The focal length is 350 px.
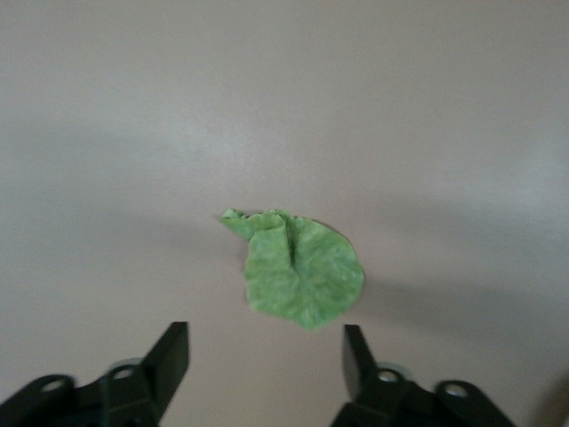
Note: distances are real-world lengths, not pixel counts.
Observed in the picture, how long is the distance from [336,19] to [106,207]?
0.949 feet

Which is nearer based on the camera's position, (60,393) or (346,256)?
(60,393)

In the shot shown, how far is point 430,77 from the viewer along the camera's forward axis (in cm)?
30.2

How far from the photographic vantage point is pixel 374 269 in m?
0.325

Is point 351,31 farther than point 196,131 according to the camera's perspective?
No

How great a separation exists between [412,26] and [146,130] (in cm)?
26.5

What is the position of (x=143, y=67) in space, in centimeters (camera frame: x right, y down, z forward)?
(-14.0, -14.6, 33.4)

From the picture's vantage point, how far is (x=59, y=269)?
36.7 cm

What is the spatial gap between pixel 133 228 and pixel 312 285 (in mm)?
190

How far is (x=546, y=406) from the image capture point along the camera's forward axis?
31.8cm

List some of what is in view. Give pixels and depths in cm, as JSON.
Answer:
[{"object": "lettuce", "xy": [301, 276], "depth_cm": 32.9}]

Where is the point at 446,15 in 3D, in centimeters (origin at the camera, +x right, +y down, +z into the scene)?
(13.8, -17.5, 29.6)

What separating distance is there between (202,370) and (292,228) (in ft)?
0.586

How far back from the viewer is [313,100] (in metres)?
0.317

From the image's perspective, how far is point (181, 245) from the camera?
1.138 ft

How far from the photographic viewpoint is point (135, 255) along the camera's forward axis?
13.95 inches

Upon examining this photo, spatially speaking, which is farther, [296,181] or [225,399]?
[225,399]

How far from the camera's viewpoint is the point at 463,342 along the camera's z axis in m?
0.322
